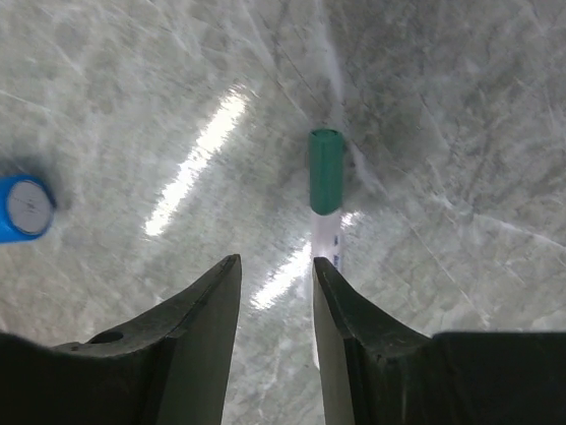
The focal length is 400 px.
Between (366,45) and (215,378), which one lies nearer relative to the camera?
(215,378)

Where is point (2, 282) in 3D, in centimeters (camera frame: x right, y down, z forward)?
(-14.6, 3.6, 20.7)

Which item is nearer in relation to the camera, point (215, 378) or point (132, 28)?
point (215, 378)

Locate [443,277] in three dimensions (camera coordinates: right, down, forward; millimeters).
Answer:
(70, 28, 172)

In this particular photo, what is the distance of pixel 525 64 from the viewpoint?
0.425 feet

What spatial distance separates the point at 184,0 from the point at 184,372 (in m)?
0.117

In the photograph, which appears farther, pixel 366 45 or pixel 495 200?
pixel 495 200

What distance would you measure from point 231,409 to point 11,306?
13.5 cm

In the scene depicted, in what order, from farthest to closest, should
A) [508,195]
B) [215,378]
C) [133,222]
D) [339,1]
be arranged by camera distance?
[133,222], [508,195], [339,1], [215,378]

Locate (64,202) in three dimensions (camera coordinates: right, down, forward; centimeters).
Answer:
(-9.7, -0.4, 17.8)

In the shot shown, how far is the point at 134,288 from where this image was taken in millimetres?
198

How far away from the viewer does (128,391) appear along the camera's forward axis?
0.052 m

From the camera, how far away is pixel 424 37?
13.0 cm

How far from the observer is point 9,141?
167 mm

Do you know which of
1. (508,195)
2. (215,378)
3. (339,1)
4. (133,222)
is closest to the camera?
(215,378)

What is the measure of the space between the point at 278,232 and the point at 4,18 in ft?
0.420

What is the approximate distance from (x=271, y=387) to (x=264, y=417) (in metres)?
0.028

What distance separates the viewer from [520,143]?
142 millimetres

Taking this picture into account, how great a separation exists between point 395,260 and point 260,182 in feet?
0.220

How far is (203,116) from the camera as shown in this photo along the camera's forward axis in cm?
15.2

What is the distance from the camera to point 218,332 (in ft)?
0.367

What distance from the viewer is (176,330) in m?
0.081

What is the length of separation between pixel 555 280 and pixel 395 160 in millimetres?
89
